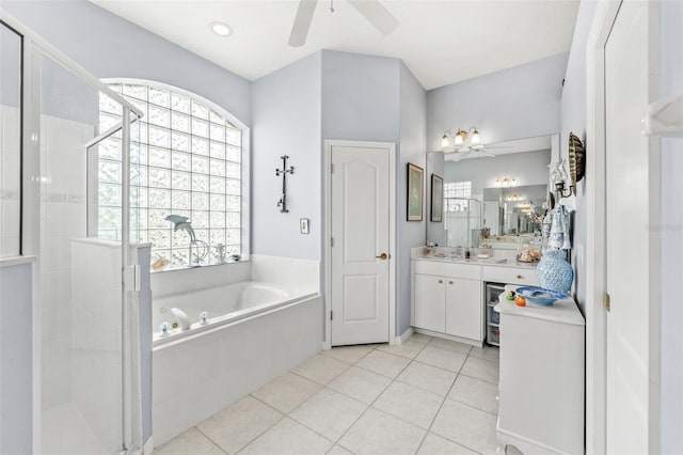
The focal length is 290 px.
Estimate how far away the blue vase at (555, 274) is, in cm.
183.4
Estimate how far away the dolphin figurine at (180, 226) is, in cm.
287.6
